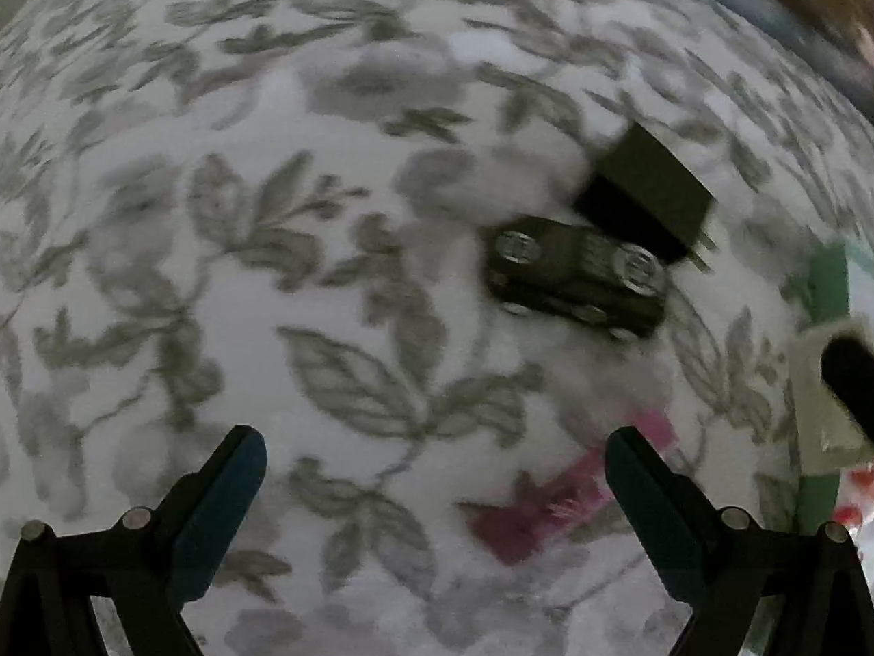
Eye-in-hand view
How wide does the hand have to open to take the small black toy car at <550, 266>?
The small black toy car at <550, 266>: about 3cm.

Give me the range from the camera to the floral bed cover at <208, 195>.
The floral bed cover at <208, 195> sits about 15cm away.

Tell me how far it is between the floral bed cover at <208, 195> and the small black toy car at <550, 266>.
Roughly 14cm.

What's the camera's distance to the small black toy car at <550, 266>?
Close to 13cm.

